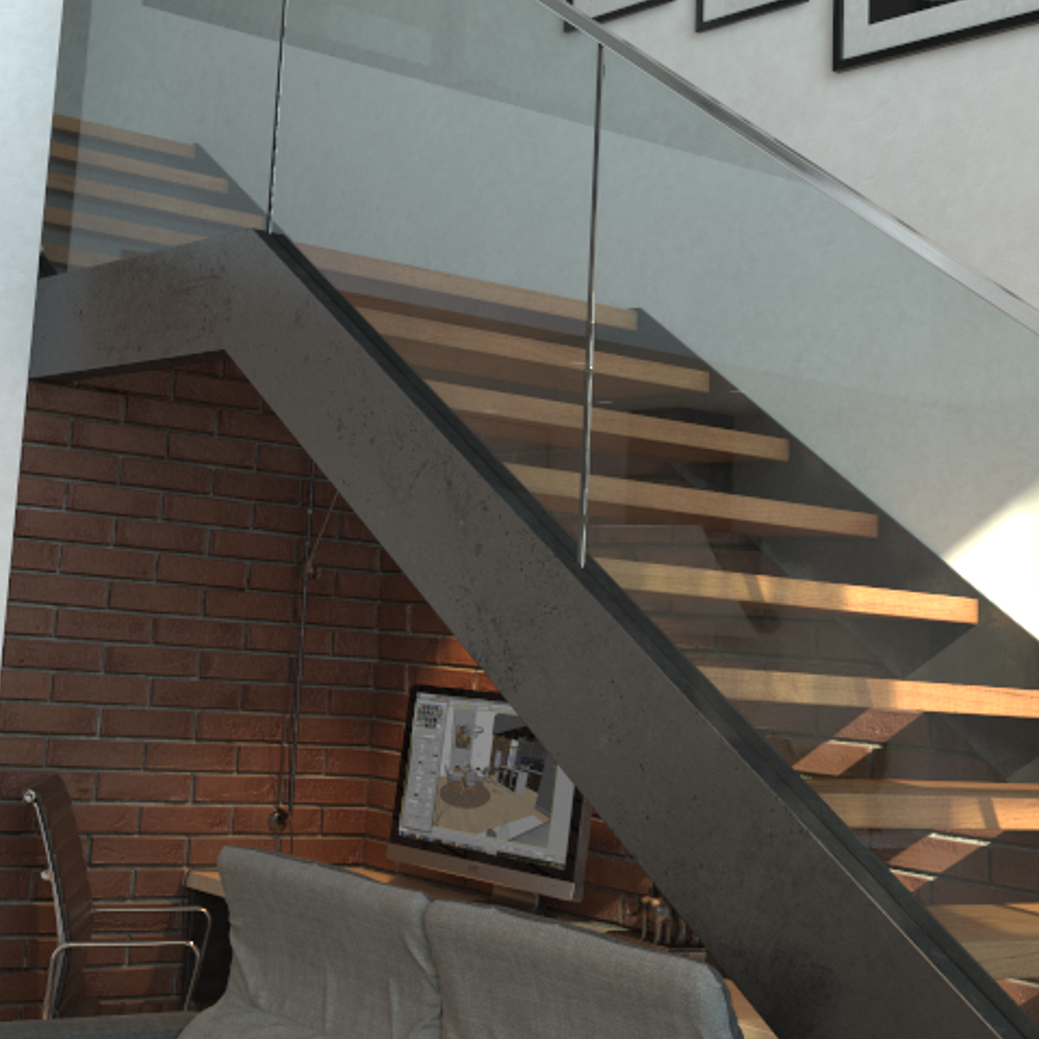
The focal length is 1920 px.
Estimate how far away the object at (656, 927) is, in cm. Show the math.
Endpoints: (635, 893), (699, 956)
Real size ~ 20.3 cm
Size in the image = sqrt((699 - 635)**2 + (956 - 893)**2) = 90 px
Depth = focal length * real size / size in the image = 1920 * 20.3 / 90 = 433.1 cm
